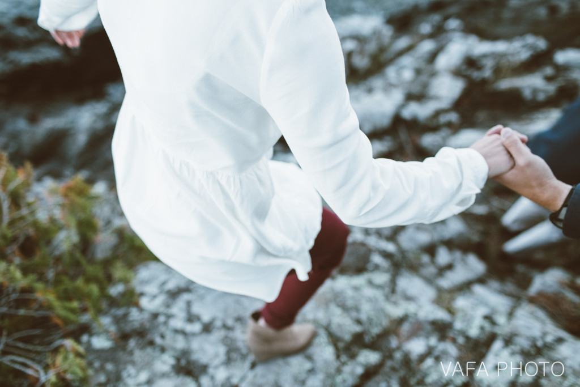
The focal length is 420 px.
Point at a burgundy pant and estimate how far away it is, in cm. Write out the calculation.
Pixel: (318, 275)
Edge pixels: (272, 327), (342, 222)
Span in the image = √((342 - 272)² + (327 - 222)²) = 126 px
Actual span ≈ 35.4 cm
Depth = focal length × actual span / span in the image = 420 × 35.4 / 126 = 118.0 cm
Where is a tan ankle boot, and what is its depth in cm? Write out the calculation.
Pixel: (276, 339)
Edge pixels: (246, 340), (313, 337)
Span in the image = √((313 - 246)² + (340 - 337)²) = 67 px
Actual span ≈ 21.9 cm
Depth = focal length × actual span / span in the image = 420 × 21.9 / 67 = 137.3 cm
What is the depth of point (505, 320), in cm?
155.4
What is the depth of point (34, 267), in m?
1.476
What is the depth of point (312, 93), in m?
0.628
